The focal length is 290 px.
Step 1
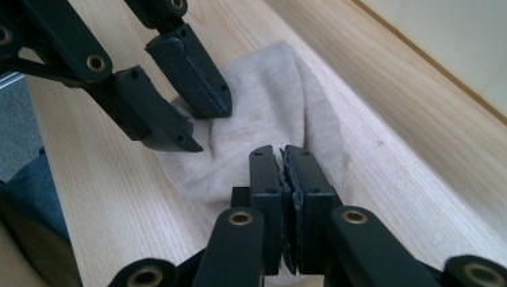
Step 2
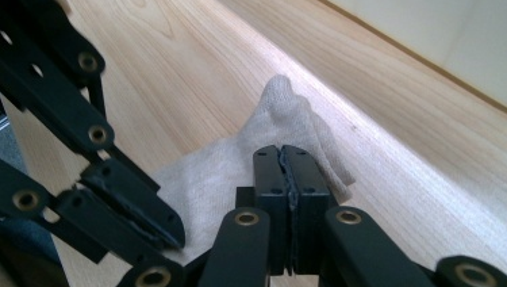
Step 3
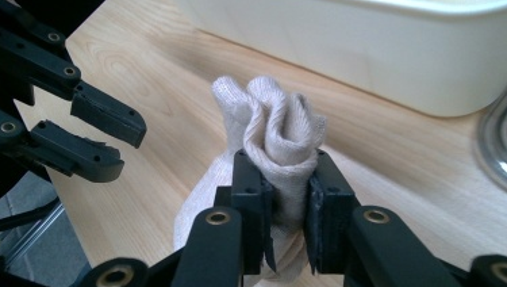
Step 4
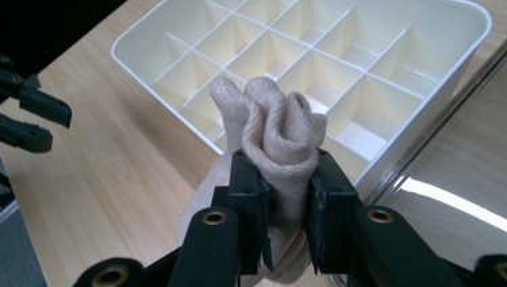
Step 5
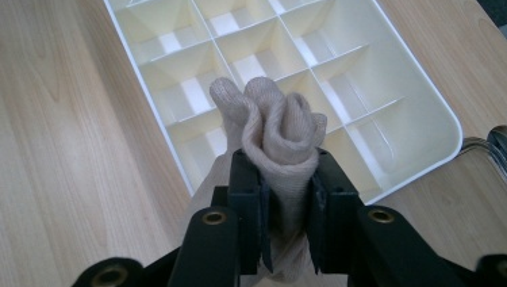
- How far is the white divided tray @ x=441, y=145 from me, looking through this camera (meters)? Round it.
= 0.23
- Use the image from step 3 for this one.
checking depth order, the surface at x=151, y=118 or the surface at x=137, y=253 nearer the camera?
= surface at x=137, y=253
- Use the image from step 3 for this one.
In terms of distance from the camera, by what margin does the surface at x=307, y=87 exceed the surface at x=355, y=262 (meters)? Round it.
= 0.14
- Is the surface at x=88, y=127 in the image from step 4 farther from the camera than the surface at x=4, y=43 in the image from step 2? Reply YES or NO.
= YES
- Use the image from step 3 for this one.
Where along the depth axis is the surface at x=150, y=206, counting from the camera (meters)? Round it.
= 0.22
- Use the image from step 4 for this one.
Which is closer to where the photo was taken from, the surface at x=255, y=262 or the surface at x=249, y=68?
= surface at x=255, y=262
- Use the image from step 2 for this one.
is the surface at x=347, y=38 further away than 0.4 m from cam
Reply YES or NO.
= NO
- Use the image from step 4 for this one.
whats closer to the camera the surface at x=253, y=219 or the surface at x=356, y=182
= surface at x=253, y=219
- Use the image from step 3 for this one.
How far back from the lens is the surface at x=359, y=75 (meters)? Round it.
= 0.18
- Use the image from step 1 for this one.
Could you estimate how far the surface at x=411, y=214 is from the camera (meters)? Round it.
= 0.13
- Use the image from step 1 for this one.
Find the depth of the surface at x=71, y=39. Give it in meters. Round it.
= 0.08
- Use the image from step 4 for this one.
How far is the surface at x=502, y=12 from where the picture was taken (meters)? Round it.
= 0.29
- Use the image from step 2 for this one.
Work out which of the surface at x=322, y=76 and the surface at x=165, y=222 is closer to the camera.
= surface at x=165, y=222
